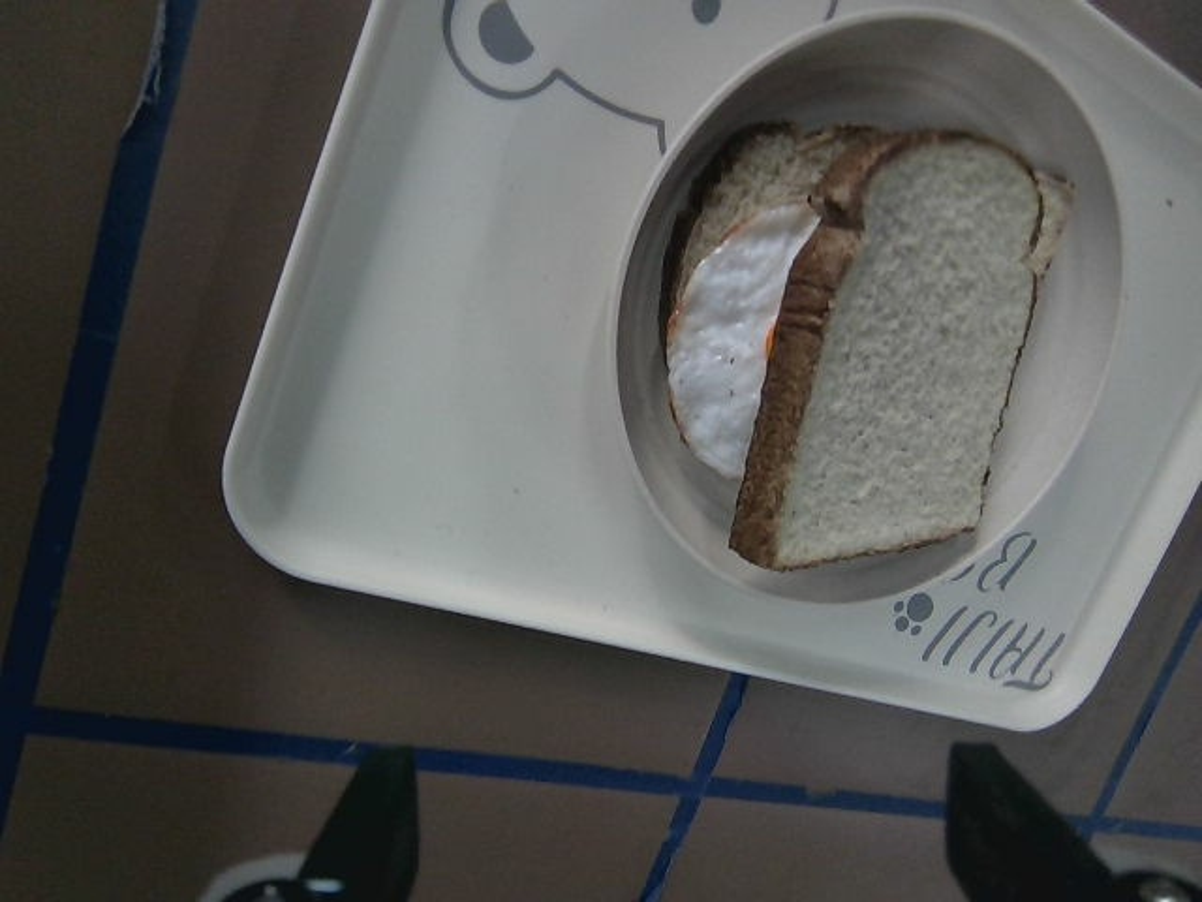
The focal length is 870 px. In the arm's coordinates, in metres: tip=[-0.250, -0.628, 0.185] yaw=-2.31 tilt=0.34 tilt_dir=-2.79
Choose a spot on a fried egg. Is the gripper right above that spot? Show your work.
Fried egg: pixel (724, 318)
Going straight down, the gripper lands at: (515, 517)
Error right in the picture ≈ 0.060 m
Error up in the picture ≈ 0.068 m
Picture right, in the arm's axes = (cos(yaw), sin(yaw)) = (cos(-2.31), sin(-2.31)) = (-0.674, -0.739)
Picture up, in the arm's axes = (-sin(yaw), cos(yaw)) = (0.739, -0.674)
Move = error right × picture right + error up × picture up = 0.060 × (-0.674, -0.739) + 0.068 × (0.739, -0.674) = (0.010, -0.090) m
Target = tip + move = (-0.250, -0.628) + (0.010, -0.090) = (-0.240, -0.718) m
Length of the move = √(0.010² + (-0.090)²) = 0.091 m
Lined up (within 0.02 m)? 0.091 ≥ 0.02, so no
